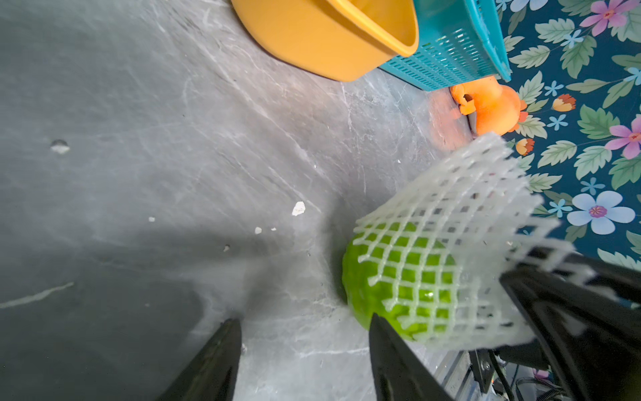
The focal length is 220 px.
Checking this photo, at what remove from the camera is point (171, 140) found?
11.4 centimetres

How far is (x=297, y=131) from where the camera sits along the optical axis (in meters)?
0.173

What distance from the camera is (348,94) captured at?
0.756 feet

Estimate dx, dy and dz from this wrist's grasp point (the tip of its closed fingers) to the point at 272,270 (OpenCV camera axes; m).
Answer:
(-0.023, -0.011, 0.043)

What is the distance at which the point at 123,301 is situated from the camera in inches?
3.60

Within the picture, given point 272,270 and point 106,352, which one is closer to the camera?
point 106,352

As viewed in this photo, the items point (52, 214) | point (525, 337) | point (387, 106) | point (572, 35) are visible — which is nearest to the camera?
point (52, 214)

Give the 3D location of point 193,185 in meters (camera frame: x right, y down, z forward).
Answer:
(-0.061, -0.008, 0.117)

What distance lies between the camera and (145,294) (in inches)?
3.81

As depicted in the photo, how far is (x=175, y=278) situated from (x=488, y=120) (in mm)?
711

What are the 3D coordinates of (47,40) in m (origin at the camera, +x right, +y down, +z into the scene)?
(-0.106, -0.061, 0.090)

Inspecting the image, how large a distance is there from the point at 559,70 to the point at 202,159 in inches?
31.76

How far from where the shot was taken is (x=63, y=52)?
9.3cm

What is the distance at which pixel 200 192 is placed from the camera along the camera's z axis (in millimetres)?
119

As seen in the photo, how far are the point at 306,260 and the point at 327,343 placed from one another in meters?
0.056

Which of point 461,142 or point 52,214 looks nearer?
point 52,214

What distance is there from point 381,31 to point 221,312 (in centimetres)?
18.9

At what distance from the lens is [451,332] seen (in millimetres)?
124

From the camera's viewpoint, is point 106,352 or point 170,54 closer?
point 106,352

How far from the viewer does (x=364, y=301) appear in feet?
0.462

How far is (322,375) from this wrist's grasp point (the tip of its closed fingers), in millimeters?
80

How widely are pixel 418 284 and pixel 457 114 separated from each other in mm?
554

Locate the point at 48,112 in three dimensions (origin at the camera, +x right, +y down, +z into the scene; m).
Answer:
(-0.102, -0.033, 0.087)

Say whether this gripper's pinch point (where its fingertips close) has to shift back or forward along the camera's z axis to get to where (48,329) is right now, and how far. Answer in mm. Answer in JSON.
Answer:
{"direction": "back", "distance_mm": 18}

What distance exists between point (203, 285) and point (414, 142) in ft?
1.043

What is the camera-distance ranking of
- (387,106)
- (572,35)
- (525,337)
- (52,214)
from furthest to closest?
(572,35)
(387,106)
(525,337)
(52,214)

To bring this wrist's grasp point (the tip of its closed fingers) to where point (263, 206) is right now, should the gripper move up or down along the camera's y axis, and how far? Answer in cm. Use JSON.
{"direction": "up", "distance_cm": 4.8}
